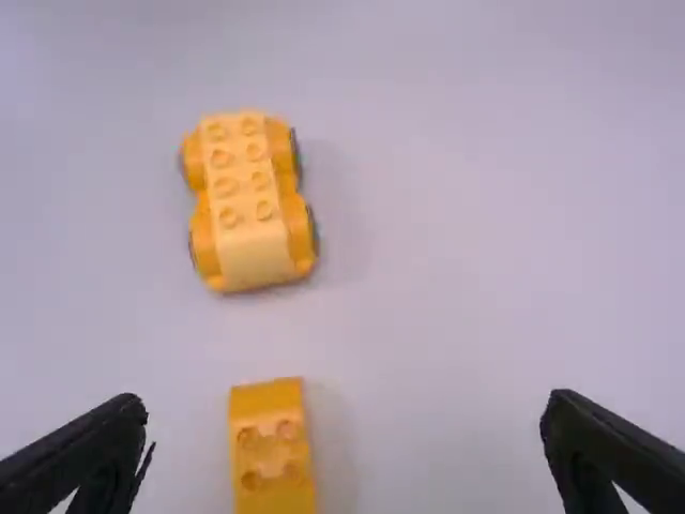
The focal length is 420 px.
i need the depth for the smaller yellow block @ column 271, row 446
(in m) Reply in plain English.
From the viewpoint of this photo, the smaller yellow block @ column 271, row 446 is 0.159 m away.

What's the z-distance of the toy car @ column 248, row 197 from the camera, in m? Reply in plain English.
Judging by eye, the toy car @ column 248, row 197 is 0.198 m from the camera.

Which is further into the scene, the spot at pixel column 486, row 403 or the spot at pixel column 371, row 138? Reply in plain English.
Between the spot at pixel column 486, row 403 and the spot at pixel column 371, row 138, the one lying at greater depth is the spot at pixel column 371, row 138.

Taking 0.47 m as the threshold, is the spot at pixel column 469, row 183 beyond it from the camera? (yes/no)
No

Estimate the camera's range to the spot at pixel column 162, row 238. (in m) Reply in plain English.
Measured from the camera, the spot at pixel column 162, row 238 is 0.232 m away.

What's the depth to the spot at pixel column 629, row 359, in m? Reply in plain English.
The depth at the spot at pixel column 629, row 359 is 0.220 m.

Check whether the distance from the camera to the spot at pixel column 655, row 304 is below 0.1 m. (yes/no)
No

